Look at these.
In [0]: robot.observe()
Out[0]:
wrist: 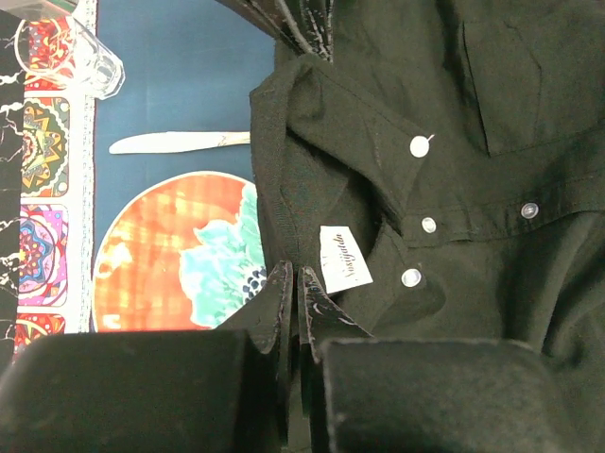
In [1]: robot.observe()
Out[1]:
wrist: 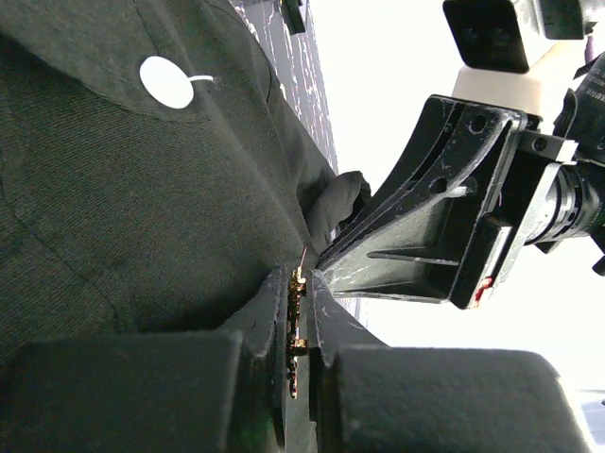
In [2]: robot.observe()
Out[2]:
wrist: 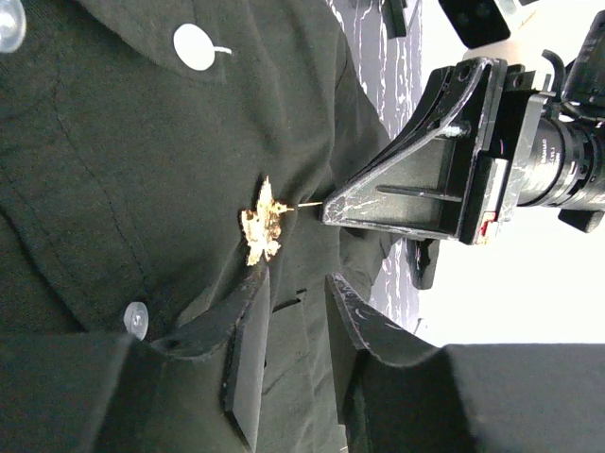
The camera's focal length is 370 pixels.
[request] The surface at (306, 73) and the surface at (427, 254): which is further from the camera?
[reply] The surface at (427, 254) is the farther one.
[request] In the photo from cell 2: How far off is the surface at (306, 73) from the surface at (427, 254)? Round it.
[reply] ~42 cm
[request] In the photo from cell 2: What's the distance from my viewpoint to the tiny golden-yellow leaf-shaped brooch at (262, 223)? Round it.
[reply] Maybe 18 cm.
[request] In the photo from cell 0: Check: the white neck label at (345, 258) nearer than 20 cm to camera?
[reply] yes
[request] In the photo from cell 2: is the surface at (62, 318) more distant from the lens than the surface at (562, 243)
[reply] no
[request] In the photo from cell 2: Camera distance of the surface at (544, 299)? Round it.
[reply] Its depth is about 56 cm.
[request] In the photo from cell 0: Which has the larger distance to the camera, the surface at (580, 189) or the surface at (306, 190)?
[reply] I think the surface at (580, 189).
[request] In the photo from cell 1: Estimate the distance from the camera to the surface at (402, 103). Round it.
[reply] Roughly 55 cm from the viewpoint.
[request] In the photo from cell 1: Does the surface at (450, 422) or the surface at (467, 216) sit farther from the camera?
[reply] The surface at (467, 216) is farther.
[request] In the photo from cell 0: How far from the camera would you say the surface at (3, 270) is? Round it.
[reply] Estimated at 40 cm.
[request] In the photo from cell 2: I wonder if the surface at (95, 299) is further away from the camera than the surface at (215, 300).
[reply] no
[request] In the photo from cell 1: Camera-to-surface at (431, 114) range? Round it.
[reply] Depth: 19 cm.
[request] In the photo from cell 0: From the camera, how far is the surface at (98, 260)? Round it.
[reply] 34 cm, roughly.
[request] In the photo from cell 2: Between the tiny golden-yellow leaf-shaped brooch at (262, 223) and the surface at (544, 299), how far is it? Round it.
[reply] They're about 56 cm apart.
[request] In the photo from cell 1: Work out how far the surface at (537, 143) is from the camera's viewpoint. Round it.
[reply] About 17 cm from the camera.
